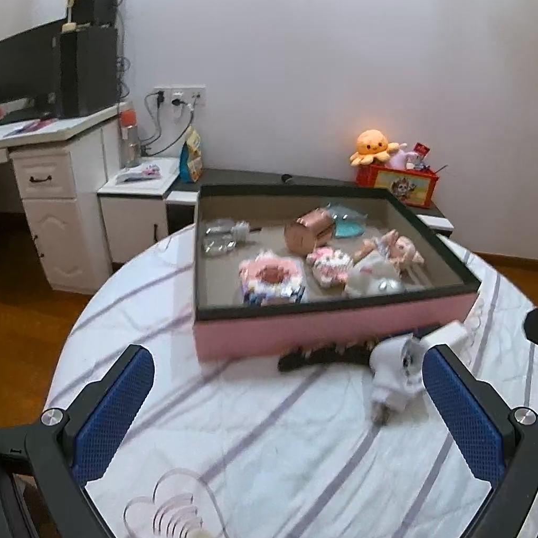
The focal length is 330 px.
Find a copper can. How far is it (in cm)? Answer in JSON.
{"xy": [312, 231], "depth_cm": 37.2}
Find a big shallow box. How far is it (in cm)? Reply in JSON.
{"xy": [229, 329], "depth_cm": 24.3}
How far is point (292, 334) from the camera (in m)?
0.260
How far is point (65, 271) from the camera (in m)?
1.171
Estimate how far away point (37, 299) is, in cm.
115.8
